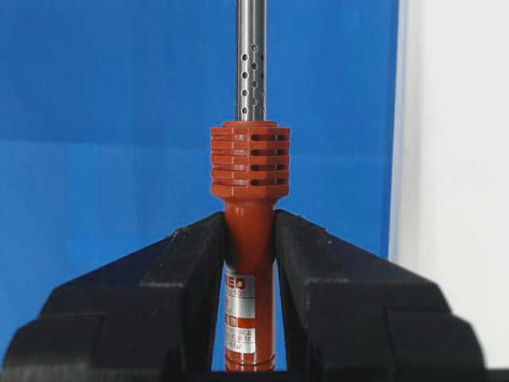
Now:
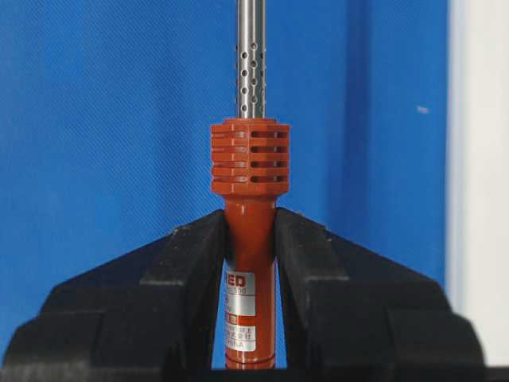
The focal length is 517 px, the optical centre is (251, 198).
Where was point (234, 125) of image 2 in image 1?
moved
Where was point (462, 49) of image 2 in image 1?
out of view
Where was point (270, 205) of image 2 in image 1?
moved
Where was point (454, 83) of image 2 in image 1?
out of view
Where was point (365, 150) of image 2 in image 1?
out of view
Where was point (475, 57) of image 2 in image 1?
out of view
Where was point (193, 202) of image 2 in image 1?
out of view
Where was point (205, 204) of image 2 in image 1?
out of view
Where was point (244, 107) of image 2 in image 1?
moved
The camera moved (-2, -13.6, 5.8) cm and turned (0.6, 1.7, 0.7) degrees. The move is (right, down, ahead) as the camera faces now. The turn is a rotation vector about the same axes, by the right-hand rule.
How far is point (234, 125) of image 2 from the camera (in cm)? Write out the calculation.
Same point in image 1: it moved, so can't triangulate
Estimated depth ≈ 15.5 cm
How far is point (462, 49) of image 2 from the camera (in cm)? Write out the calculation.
Same point in image 1: out of view, so can't triangulate
Estimated depth ≈ 24.1 cm
